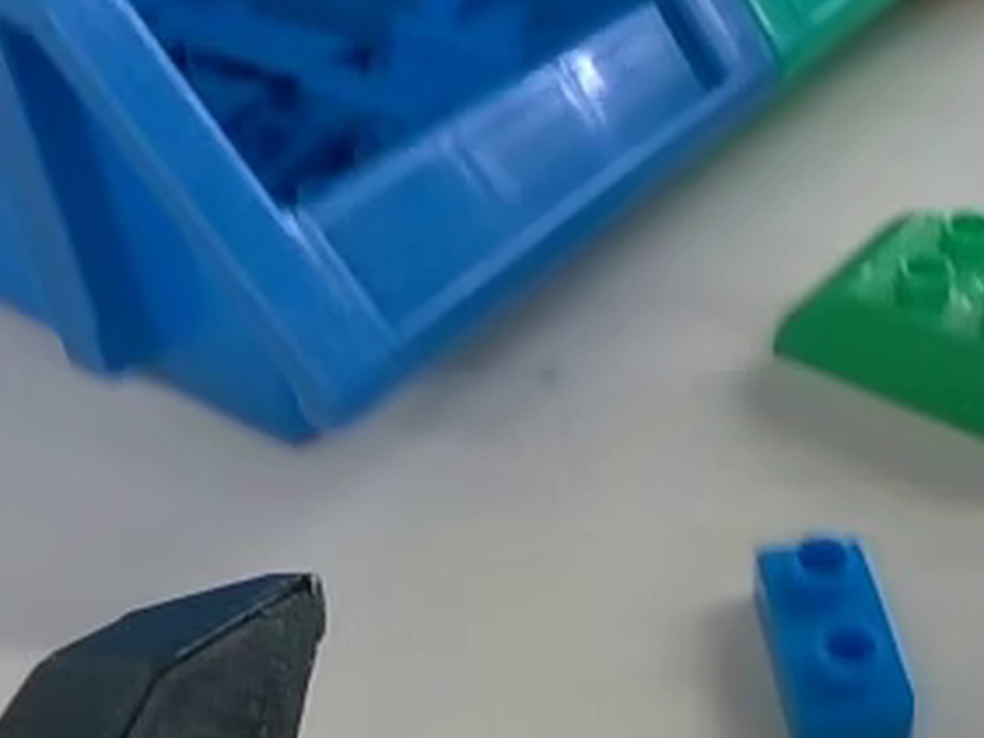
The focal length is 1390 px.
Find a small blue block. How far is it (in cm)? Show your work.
Position in the image: (842, 676)
Edge pixels: (772, 664), (894, 633)
Size in the image = sqrt((894 - 772)**2 + (664 - 633)**2) = 126 px
True size ~ 1.7 cm
Depth = focal length * true size / size in the image = 1390 * 1.7 / 126 = 18.8 cm
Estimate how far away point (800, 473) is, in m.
0.240
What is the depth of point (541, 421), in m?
0.250
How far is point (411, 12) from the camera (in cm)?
28.7
